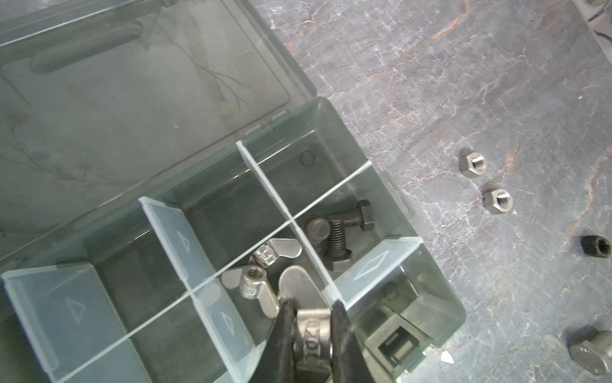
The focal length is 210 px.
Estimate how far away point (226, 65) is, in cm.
21.7
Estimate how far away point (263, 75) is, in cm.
22.2
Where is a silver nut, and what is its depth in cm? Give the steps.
Location: (472, 164)
Opposite edges: (461, 171), (485, 159)
Span in pixels = √((485 - 461)² + (171 - 159)²) = 27 px
Physical span ≈ 3.0 cm
Distance from the camera = focal length × physical span / span in pixels = 210 × 3.0 / 27 = 23.3 cm
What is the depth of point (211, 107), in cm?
20.7
